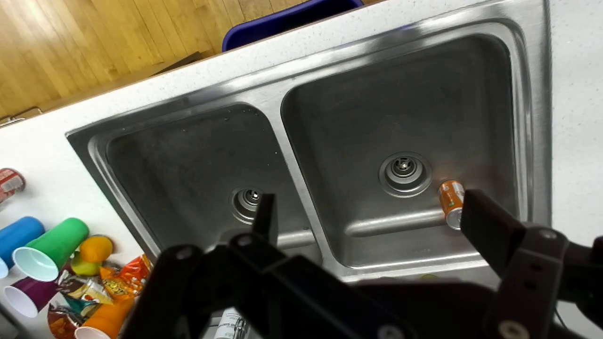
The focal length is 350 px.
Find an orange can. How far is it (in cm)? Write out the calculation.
Pixel: (451, 191)
Edges: (451, 180), (451, 227)
Apparent size = 227 - 180 = 47 px
Actual size ≈ 9.9 cm
Depth = focal length · actual size / apparent size = 350 · 9.9 / 47 = 73.7 cm
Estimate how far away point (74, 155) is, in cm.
70.0
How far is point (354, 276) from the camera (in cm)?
74.2
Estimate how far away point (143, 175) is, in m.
0.795
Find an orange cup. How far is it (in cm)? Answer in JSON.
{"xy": [110, 321], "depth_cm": 81.3}
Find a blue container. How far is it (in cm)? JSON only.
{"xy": [243, 33], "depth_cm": 99.0}
